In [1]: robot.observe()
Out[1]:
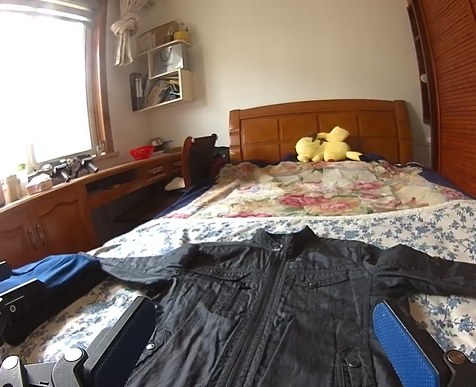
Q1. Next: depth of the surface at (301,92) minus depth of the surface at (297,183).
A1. Approx. 0.48 metres.

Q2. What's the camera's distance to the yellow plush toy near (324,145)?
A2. Approx. 1.81 metres.

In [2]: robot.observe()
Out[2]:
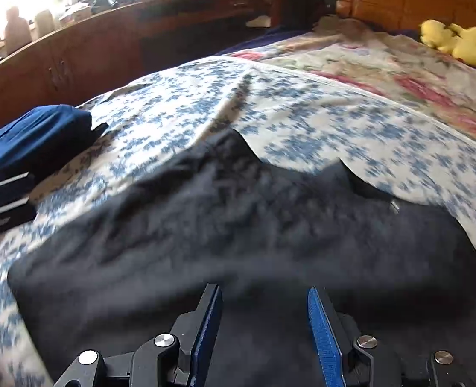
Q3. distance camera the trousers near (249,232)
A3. Approx. 0.24 metres.

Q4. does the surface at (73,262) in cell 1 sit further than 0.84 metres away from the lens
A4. No.

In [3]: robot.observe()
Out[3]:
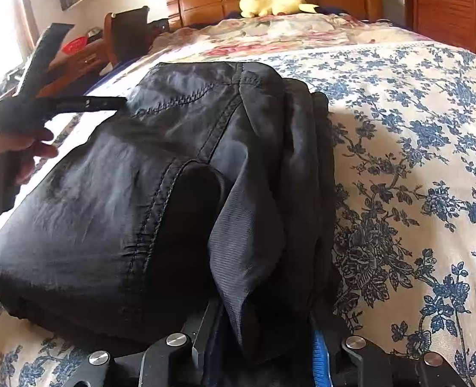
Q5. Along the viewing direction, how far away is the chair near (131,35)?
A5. Approx. 1.26 metres.

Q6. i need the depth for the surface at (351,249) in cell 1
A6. Approx. 0.59 metres.

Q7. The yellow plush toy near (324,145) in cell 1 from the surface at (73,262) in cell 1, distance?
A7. Approx. 1.71 metres.

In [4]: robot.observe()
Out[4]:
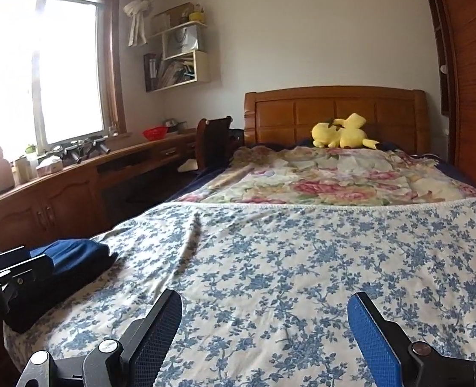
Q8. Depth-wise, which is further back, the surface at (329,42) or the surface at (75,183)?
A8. The surface at (329,42).

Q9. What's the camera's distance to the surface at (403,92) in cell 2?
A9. Approx. 0.58 metres.

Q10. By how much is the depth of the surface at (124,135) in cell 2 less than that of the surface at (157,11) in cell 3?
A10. 1.20 metres.

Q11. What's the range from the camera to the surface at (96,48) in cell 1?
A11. Approx. 1.79 metres.

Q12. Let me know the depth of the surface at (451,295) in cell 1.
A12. Approx. 0.35 metres.

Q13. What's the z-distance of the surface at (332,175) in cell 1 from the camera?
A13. Approx. 1.58 metres.

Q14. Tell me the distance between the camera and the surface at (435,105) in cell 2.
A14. Approx. 0.55 metres.

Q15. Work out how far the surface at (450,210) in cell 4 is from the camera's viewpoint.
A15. Approx. 0.64 metres.

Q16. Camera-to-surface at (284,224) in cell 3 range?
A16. Approx. 0.12 metres.

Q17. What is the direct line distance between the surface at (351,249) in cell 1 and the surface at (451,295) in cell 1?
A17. Approx. 0.28 metres.

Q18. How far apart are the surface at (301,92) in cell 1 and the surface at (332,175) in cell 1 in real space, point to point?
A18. Approx. 0.85 metres.

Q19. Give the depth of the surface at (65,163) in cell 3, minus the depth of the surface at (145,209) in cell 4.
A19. -1.41 metres.

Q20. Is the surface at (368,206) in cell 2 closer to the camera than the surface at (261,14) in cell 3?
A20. Yes.

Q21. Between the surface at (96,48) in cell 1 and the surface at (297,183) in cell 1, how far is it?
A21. Approx. 2.04 metres.

